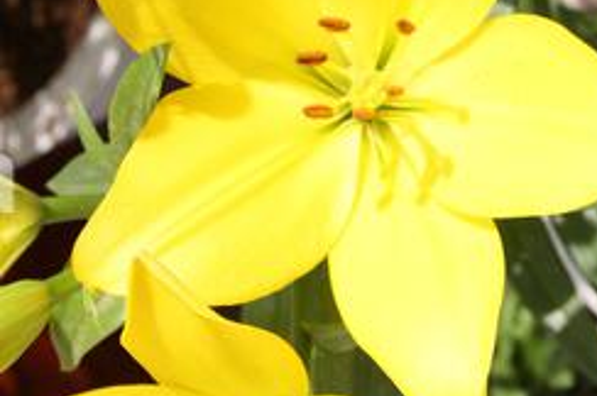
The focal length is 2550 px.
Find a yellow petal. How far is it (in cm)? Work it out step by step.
Pixel: (223, 194)
Endpoints: (74, 253), (358, 143)
Apparent span = √((358 - 74)² + (253 - 143)²) = 305 px
Physical span ≈ 7.5 cm
Distance from the camera = focal length × physical span / apparent span = 2550 × 7.5 / 305 = 62.7 cm
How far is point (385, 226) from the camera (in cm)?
64.5
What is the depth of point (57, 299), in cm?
64.0
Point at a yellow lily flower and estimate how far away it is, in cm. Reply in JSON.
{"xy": [353, 103], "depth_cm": 66.0}
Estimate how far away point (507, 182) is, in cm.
63.4
